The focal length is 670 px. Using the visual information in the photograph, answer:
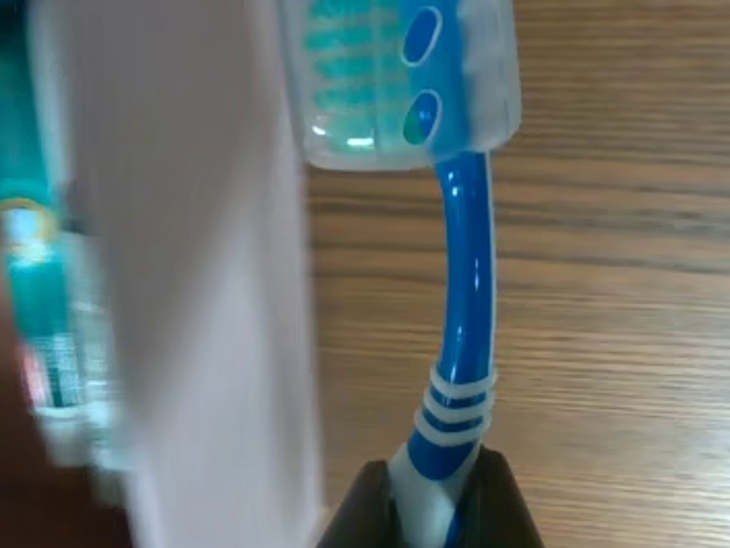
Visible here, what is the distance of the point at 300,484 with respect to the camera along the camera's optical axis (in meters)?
0.20

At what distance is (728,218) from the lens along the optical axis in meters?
0.16

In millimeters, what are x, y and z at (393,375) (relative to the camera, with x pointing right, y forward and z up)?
(9, 201, -30)

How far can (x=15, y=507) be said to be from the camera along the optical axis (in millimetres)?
237

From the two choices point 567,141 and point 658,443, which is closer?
point 567,141

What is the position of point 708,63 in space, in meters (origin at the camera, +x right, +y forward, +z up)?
(0.081, 0.151, 0.049)

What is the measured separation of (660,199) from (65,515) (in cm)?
21.1

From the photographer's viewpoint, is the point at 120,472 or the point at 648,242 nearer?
the point at 648,242

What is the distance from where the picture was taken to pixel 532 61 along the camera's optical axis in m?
0.16

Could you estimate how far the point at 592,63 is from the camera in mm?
157

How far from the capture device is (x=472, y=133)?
7.9 cm

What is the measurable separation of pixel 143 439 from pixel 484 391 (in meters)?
0.06

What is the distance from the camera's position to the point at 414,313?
0.629 feet

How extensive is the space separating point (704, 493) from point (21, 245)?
206mm

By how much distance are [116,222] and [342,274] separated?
9.5 centimetres

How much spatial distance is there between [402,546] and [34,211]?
0.484ft

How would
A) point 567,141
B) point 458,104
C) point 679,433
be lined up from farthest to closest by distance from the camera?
1. point 679,433
2. point 567,141
3. point 458,104

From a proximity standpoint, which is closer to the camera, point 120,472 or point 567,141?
point 567,141

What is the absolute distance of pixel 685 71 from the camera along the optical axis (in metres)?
0.15

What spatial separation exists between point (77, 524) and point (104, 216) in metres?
0.16

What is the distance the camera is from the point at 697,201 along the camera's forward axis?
0.16 m

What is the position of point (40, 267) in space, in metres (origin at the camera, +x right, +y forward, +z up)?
(-0.090, 0.192, 0.002)

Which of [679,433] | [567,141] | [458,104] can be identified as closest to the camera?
[458,104]
